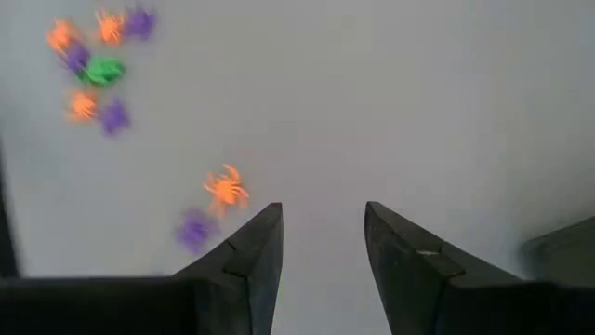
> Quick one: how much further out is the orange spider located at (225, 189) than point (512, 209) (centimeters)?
Around 3.8 cm deeper.
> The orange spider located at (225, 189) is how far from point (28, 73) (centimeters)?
Close to 19.5 cm.
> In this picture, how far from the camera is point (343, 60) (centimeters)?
18.4 cm, roughly.
